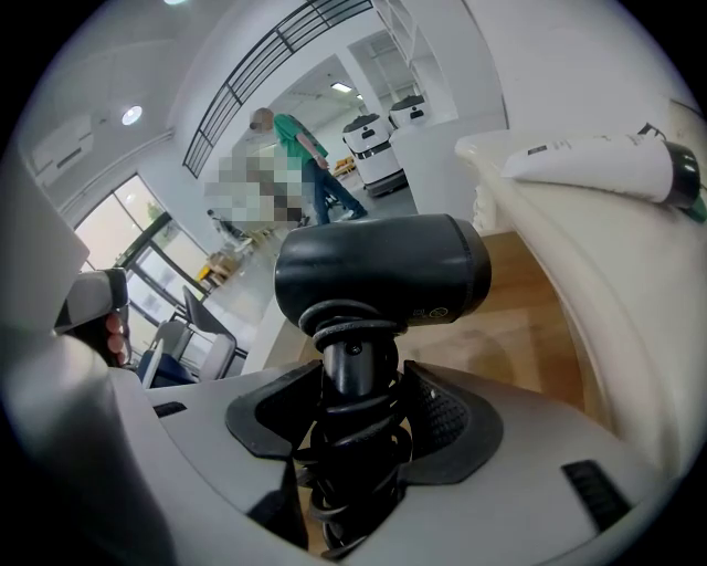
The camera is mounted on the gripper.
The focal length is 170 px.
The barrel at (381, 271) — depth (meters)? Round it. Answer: It's 0.09 m away.
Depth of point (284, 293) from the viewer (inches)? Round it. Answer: 4 in or so.
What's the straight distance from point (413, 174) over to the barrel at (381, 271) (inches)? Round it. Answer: 37 in or so.
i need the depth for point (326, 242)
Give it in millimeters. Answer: The depth is 98 mm.
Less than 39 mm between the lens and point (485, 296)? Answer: nope
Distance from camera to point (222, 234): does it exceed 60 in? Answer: yep
